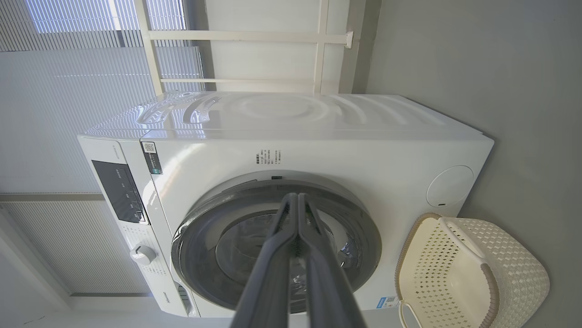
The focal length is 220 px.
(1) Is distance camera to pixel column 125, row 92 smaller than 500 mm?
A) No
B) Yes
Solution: A) No
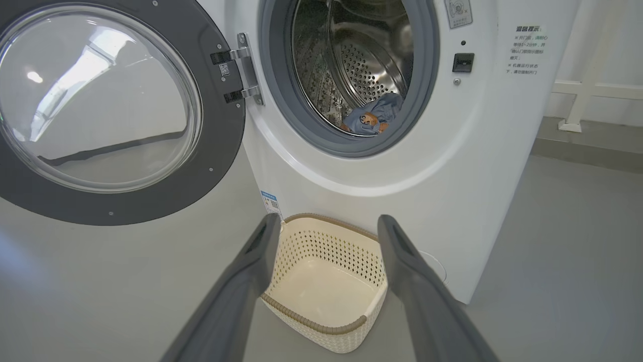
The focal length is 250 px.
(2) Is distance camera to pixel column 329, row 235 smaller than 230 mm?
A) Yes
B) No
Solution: B) No
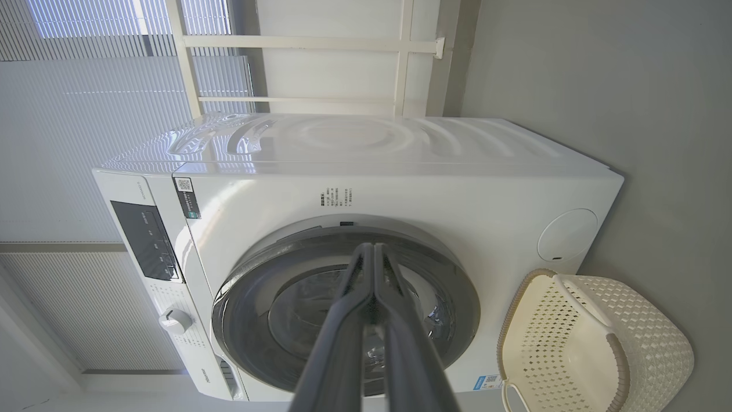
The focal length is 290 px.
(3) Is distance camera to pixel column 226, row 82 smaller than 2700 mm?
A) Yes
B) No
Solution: A) Yes
